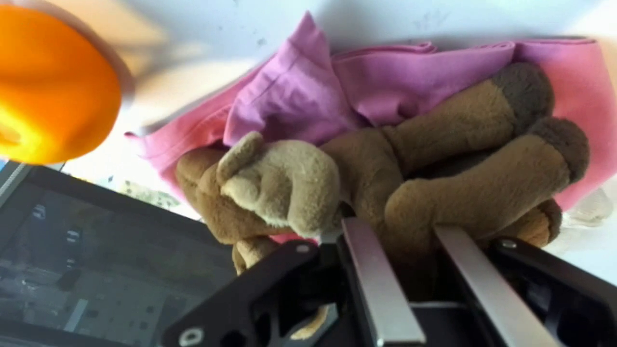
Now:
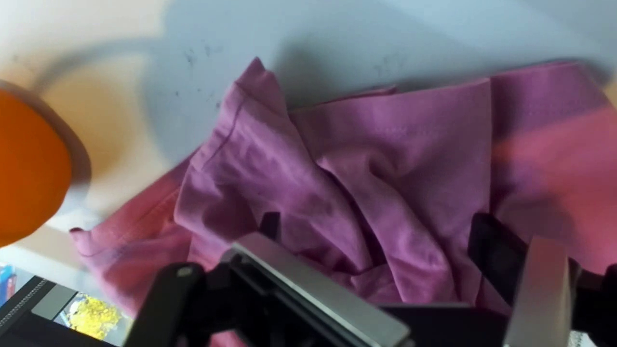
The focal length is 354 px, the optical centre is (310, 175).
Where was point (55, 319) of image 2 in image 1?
[62, 169]
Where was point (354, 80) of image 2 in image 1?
[393, 32]
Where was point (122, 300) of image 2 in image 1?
[175, 195]
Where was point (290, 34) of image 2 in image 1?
out of view
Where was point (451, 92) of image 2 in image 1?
[480, 58]
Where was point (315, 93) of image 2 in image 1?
[354, 40]
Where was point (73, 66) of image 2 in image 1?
out of view
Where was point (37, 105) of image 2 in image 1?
[79, 24]
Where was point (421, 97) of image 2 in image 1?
[452, 60]
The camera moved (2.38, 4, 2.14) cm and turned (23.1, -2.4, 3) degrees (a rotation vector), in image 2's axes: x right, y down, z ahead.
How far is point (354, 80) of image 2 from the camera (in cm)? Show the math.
Match in image 1: (393, 32)
Lens distortion: small
With the camera's turn undone = (393, 32) rotated by (-23.1, 2.4, -3) degrees = (399, 177)
Parallax in y = 177 - 80 = 97 px
Pixels from centre = 177 - 175 = 2 px
Depth = (focal length * move down - pixels from centre * move ahead) / parallax = (354 * 4 - 2 * 2.14) / 97 = (1416 - 4.28) / 97 = 1411.72 / 97 = 14.6 cm
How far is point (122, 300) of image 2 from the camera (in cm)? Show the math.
Match in image 1: (175, 195)
Lens distortion: small
With the camera's turn undone = (175, 195) rotated by (-23.1, 2.4, -3) degrees = (183, 356)
Parallax in x = 183 - 122 = 61 px
Pixels from centre = 183 - 310 = -127 px
Depth = (focal length * move right - pixels from centre * move ahead) / parallax = (354 * 2.38 - (-127) * 2.14) / 61 = (842.52 - (-271.78)) / 61 = 1114.3 / 61 = 18.3 cm
